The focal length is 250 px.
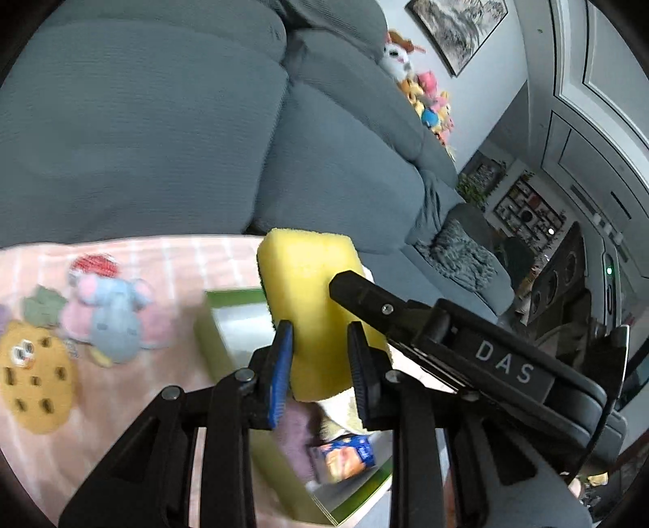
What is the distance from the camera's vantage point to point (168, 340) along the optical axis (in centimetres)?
24.1

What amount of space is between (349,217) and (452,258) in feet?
2.26

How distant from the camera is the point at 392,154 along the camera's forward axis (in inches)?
26.55

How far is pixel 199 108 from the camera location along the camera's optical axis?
10.27 inches

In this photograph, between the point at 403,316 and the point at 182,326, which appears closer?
the point at 403,316

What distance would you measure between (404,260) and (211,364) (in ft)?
2.63

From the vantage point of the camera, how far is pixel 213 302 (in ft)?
0.85

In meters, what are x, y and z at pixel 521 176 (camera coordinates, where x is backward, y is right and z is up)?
(-3.203, 3.536, 1.610)

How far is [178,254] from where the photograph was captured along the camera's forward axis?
13.13 inches

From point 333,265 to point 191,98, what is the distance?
1.022 ft

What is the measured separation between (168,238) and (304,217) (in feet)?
0.95

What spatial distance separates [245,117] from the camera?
32.5cm

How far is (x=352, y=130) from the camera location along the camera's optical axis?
0.52m

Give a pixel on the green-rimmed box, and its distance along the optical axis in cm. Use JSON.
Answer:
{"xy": [211, 333], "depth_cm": 22.9}

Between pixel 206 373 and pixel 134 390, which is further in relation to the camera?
pixel 206 373

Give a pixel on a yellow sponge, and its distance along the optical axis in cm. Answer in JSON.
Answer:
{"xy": [312, 292], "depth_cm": 11.5}

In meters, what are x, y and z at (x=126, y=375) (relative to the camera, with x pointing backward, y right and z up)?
(-0.182, -0.208, -0.115)

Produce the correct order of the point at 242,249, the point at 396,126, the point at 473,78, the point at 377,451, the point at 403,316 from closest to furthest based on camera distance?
the point at 403,316
the point at 377,451
the point at 242,249
the point at 396,126
the point at 473,78

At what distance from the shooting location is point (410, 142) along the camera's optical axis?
82.0cm
